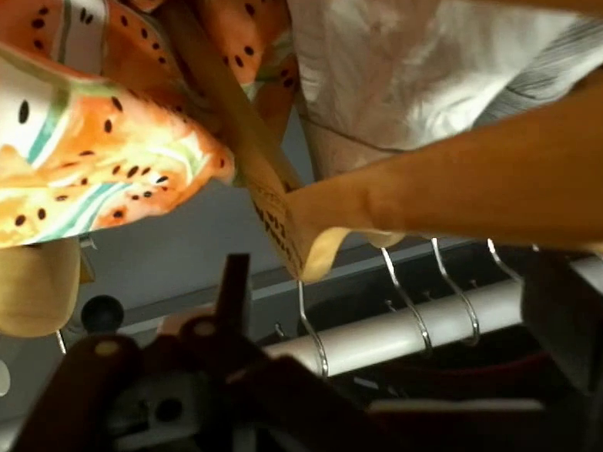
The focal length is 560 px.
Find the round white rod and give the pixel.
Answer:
(361, 343)

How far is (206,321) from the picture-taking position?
0.12 meters

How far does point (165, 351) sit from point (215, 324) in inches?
0.46

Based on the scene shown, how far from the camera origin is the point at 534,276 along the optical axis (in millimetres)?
157

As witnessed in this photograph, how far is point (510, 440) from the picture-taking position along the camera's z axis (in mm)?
89

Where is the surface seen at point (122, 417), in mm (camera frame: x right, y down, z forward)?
(-31, 33, 98)

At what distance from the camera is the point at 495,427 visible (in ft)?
0.30

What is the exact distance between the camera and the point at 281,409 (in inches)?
3.42

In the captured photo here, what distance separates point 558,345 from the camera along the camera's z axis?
0.14 metres

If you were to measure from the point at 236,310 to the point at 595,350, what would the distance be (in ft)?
0.26

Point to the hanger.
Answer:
(519, 175)

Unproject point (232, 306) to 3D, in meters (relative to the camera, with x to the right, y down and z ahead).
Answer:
(-0.016, 0.018, 0.127)

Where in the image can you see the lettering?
(276,229)

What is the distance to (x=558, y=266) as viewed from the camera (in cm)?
14.7

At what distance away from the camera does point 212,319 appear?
0.390 feet

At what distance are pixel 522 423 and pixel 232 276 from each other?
74 millimetres

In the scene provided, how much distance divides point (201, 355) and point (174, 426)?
1.3cm
